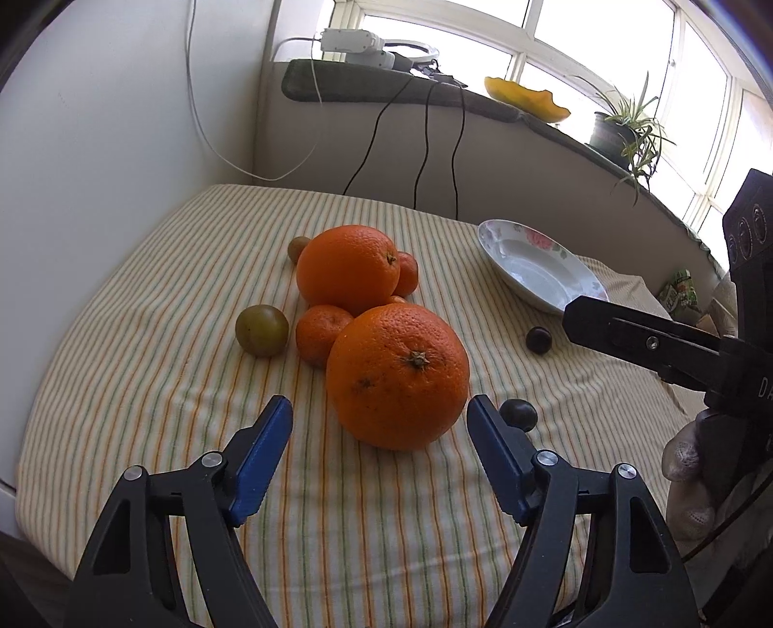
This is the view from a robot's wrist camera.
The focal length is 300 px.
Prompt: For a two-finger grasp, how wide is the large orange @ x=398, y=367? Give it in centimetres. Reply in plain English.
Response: About 7 cm across.

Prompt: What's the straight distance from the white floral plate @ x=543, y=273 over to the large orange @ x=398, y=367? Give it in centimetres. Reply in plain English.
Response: Approximately 29 cm.

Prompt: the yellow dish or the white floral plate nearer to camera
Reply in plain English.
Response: I'd say the white floral plate.

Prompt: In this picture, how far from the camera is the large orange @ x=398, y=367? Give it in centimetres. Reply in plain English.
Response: Depth: 12 cm.

